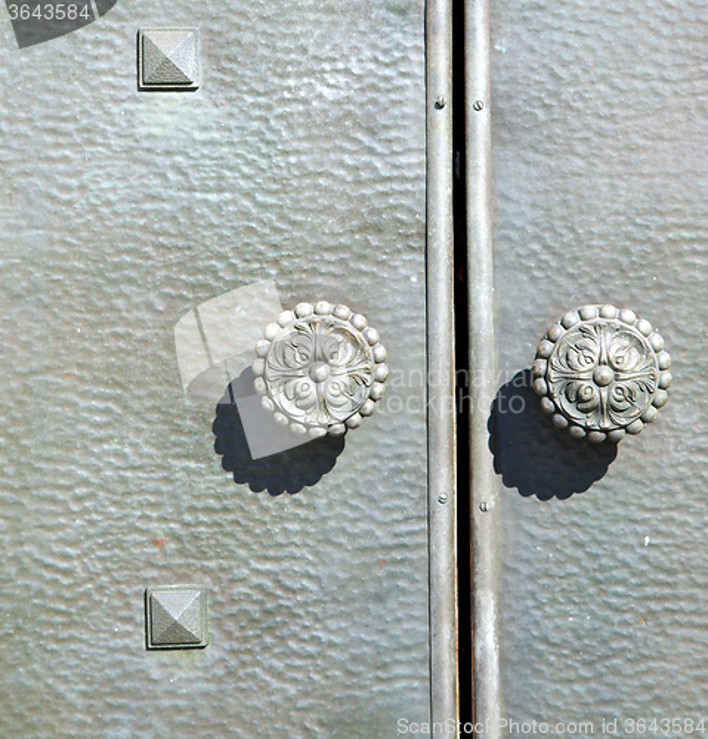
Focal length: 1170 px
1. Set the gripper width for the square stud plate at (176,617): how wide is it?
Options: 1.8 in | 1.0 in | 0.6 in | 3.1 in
1.8 in
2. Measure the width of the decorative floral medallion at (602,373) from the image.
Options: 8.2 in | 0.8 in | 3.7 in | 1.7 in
3.7 in
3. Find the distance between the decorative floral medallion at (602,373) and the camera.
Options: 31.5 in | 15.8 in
31.5 in
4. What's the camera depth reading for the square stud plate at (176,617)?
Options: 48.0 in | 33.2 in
33.2 in
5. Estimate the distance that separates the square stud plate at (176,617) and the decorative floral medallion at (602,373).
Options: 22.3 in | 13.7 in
13.7 in
